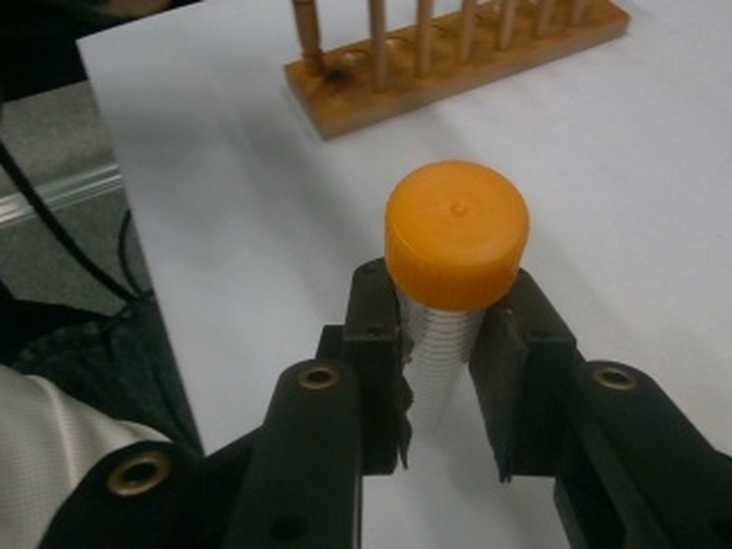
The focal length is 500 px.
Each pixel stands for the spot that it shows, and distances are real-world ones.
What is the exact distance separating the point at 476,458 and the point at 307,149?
203mm

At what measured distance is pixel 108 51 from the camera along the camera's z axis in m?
0.39

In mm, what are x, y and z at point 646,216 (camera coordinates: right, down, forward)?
(152, -31, 261)

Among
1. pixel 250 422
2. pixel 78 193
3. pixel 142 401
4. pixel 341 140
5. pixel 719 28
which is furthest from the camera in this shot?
pixel 78 193

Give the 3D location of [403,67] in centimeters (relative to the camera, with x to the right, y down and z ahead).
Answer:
(2.5, -13.5, 32.3)

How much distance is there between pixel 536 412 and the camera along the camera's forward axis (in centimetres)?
7.5

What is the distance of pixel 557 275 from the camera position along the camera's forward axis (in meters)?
0.24

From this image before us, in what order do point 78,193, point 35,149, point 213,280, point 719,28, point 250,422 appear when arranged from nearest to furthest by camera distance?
1. point 250,422
2. point 213,280
3. point 719,28
4. point 78,193
5. point 35,149

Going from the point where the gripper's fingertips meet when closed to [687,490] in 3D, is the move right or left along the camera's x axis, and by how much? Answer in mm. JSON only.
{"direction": "right", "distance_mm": 18}

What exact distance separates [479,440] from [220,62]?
12.42 inches

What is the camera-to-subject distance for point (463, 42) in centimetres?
31.1

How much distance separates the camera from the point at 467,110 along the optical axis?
0.32 meters

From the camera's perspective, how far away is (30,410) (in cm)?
24.2

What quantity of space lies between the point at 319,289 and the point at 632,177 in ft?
0.62

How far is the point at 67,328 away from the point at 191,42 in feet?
0.75

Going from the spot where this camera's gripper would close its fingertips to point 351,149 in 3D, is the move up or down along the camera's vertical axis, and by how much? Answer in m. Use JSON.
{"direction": "up", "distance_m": 0.083}

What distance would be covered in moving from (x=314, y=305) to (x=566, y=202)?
0.488 ft

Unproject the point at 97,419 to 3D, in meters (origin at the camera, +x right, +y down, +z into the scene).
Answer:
(-0.133, 0.072, 0.251)

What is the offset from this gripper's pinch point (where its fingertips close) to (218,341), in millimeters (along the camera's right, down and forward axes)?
(-83, 25, 126)

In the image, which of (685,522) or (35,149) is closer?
(685,522)

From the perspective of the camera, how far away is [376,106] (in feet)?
1.01

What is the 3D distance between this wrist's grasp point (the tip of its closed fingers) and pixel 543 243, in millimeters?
166

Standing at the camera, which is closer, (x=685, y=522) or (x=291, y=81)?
(x=685, y=522)

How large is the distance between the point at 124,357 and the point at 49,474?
94 mm

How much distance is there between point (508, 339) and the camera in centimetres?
7.5

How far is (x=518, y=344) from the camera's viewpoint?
73 millimetres

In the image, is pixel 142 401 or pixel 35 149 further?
pixel 35 149
